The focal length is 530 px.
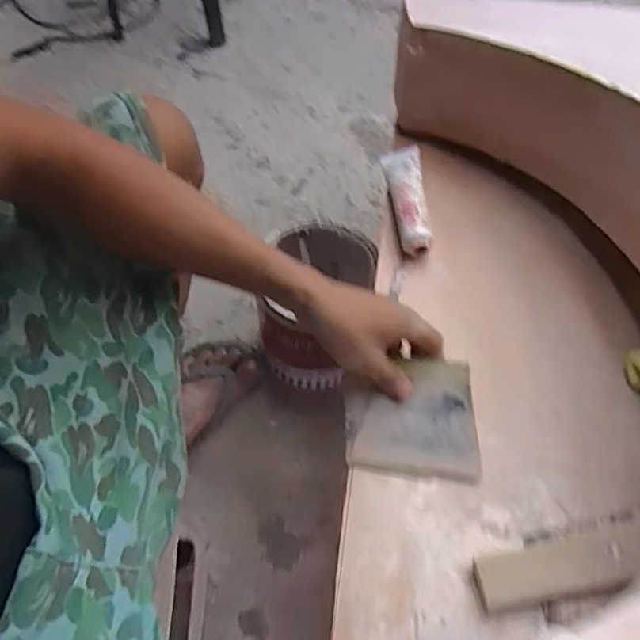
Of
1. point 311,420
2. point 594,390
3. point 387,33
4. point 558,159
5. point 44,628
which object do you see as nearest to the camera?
point 44,628

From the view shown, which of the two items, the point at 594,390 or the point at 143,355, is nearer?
the point at 143,355

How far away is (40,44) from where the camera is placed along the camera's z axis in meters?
1.284

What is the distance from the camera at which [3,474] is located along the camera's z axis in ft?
1.257

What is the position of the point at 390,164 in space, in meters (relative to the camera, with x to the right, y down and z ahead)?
(0.089, -0.198, 0.670)

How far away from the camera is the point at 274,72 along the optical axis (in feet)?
3.962

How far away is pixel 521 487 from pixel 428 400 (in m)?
0.111

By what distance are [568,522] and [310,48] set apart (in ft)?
3.815

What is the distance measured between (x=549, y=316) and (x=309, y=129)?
2.399ft

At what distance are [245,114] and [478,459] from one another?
87.3 cm

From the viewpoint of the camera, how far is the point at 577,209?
1.988 feet

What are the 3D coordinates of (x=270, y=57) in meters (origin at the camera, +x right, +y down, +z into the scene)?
(-0.115, -0.611, 1.228)

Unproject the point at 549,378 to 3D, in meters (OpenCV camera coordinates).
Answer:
(0.226, 0.057, 0.521)

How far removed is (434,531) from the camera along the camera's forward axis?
44.8cm

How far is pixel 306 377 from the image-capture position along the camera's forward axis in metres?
0.784

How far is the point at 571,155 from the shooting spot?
588mm

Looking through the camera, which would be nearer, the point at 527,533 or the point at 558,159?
the point at 527,533

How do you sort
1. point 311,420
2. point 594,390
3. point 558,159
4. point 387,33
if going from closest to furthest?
point 594,390
point 558,159
point 311,420
point 387,33

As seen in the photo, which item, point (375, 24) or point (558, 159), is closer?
point (558, 159)

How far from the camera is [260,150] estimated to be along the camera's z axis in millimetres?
1050

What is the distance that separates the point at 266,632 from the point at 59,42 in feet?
4.413

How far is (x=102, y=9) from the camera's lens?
4.424ft

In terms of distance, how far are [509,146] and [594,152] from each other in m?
0.103
